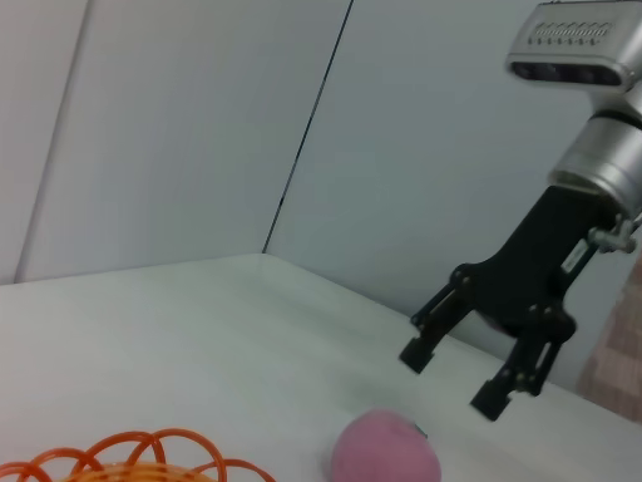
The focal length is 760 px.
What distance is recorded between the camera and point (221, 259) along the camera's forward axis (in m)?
0.833

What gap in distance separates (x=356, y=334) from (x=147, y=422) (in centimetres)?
33.4

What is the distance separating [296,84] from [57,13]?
0.371 metres

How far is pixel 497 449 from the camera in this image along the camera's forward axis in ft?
1.904

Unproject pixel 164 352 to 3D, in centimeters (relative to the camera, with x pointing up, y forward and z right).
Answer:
(-7.9, 53.7, -11.1)

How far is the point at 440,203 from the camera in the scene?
2.852 ft

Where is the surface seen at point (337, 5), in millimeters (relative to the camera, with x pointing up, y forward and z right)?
(262, 866, 18)

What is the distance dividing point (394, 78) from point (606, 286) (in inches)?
12.68

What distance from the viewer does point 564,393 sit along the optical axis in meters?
0.790

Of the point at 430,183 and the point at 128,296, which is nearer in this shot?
the point at 128,296

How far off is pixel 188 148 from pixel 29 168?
0.627 feet

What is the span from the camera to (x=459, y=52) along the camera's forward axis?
0.851m

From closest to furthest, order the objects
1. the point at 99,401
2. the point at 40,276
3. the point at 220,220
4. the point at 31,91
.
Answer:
the point at 99,401 → the point at 31,91 → the point at 40,276 → the point at 220,220

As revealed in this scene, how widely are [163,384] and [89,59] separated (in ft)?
0.790

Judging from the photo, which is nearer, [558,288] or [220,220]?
[558,288]

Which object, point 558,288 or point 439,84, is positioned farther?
point 439,84

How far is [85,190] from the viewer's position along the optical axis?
0.597m

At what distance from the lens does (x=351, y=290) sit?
0.899 metres

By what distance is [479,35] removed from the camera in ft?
2.764

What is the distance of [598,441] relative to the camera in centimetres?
67.9

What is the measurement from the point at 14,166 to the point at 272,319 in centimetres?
26.8

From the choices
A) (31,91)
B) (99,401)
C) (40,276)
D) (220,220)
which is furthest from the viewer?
(220,220)

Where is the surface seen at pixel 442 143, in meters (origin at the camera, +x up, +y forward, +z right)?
(0.108, 0.864, 0.134)
